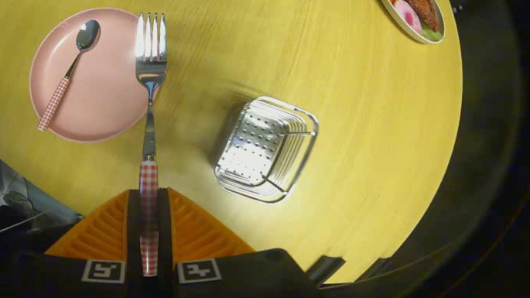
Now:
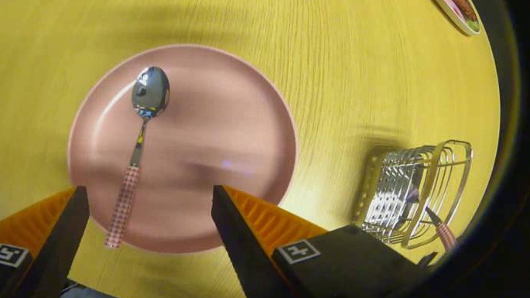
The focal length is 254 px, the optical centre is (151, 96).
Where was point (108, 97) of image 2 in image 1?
[62, 36]
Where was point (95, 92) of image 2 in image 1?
[53, 34]
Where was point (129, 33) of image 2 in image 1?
out of view
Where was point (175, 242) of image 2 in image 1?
[78, 132]
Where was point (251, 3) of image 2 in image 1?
out of view
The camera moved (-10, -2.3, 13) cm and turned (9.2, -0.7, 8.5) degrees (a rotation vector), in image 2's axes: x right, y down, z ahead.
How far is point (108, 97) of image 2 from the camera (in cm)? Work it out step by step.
Match in image 1: (62, 36)
Lens distortion: too large to triangulate
Depth by eye: about 24.2 cm
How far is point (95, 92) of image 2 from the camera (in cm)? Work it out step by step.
Match in image 1: (53, 34)
Lens distortion: too large to triangulate
Depth by eye: about 23.5 cm
